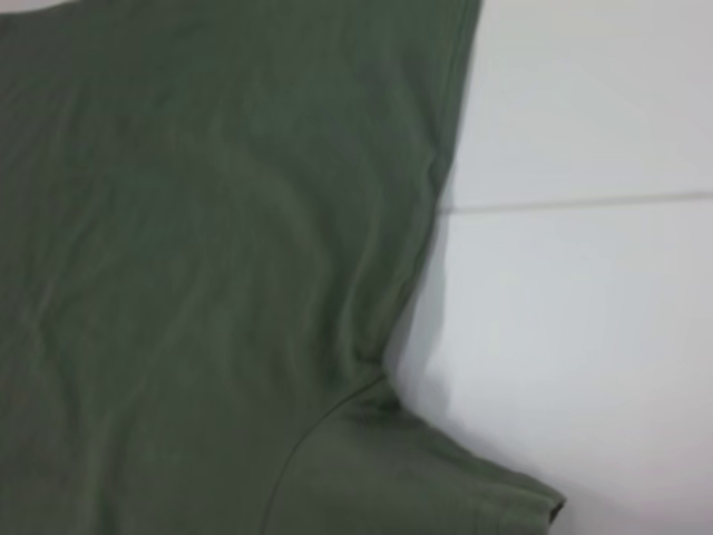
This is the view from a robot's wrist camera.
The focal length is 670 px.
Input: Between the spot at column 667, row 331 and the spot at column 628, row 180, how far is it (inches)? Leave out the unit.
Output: 3.7
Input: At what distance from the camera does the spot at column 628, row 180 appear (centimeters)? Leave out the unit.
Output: 36.4
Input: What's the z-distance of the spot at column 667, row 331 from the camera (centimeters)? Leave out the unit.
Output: 30.9
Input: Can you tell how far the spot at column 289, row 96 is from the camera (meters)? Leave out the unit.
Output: 0.502
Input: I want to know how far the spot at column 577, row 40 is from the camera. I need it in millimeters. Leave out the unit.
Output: 439
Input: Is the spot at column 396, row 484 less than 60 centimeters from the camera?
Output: Yes.
